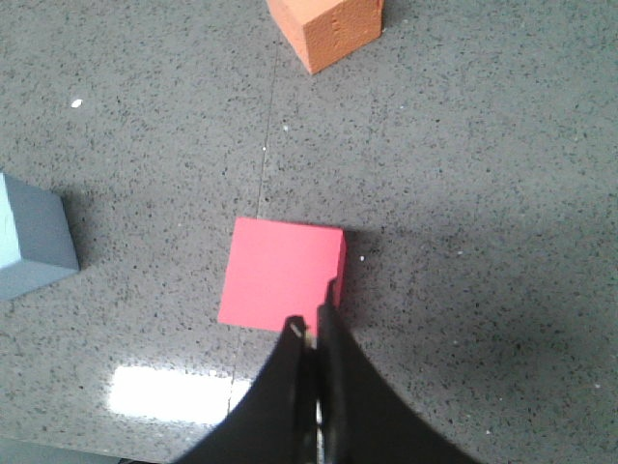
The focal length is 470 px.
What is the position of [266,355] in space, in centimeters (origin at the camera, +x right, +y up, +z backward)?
(-2.6, -8.8, -31.2)

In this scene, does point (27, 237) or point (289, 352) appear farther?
point (27, 237)

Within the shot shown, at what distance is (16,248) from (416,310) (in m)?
0.25

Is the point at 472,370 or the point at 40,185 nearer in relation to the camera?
the point at 472,370

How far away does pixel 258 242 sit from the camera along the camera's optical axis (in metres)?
0.27

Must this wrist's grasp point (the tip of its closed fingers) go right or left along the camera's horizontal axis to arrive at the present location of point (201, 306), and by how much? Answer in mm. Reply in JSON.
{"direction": "left", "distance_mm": 74}

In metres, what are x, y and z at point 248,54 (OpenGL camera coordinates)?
(-0.044, 0.126, -0.364)

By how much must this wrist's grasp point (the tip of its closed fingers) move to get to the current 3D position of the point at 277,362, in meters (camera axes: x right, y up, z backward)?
(-0.008, 0.005, 0.027)

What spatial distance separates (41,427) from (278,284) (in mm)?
200

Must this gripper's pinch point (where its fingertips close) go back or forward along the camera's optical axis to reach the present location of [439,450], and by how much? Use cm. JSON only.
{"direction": "back", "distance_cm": 5.4}

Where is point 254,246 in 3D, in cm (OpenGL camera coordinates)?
(-2.9, -1.4, -26.7)

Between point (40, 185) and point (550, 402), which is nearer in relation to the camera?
point (550, 402)

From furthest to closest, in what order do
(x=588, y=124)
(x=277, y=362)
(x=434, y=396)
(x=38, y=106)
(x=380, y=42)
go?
(x=38, y=106) > (x=380, y=42) > (x=588, y=124) > (x=434, y=396) > (x=277, y=362)

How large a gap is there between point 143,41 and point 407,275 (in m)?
0.27

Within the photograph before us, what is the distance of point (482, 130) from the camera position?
32.9 cm

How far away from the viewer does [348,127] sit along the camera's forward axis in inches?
13.42

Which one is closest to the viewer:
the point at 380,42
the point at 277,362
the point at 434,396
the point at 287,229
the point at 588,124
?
the point at 277,362

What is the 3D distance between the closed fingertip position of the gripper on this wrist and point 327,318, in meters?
0.01

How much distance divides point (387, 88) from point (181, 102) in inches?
6.09

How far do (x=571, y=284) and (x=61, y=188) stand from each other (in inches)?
14.11

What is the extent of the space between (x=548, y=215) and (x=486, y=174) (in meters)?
0.05

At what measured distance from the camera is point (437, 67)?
1.126ft

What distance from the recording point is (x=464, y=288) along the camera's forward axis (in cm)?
30.6

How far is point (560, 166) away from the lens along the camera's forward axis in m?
0.32

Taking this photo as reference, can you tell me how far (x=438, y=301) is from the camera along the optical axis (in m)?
0.31

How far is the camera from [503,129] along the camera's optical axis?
0.33m

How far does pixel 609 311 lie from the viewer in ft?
0.96
